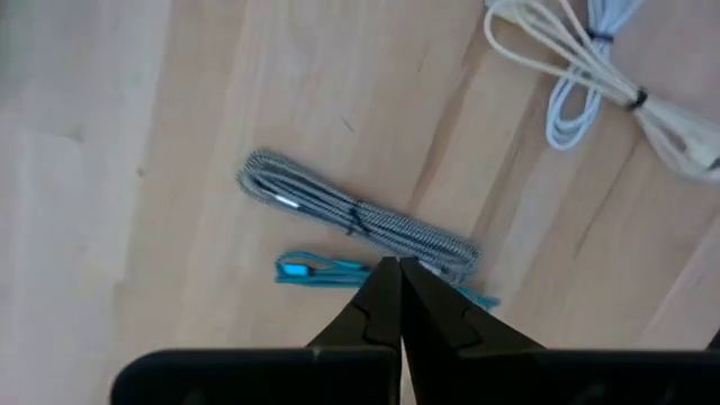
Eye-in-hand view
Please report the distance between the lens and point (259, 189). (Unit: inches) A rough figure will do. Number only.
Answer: 10
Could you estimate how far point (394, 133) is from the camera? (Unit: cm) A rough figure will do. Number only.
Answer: 24
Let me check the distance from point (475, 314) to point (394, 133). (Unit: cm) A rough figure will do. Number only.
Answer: 18
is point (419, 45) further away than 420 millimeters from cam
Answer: no
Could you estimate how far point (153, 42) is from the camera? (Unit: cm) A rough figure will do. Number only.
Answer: 24
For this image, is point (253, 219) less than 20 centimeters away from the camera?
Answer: no
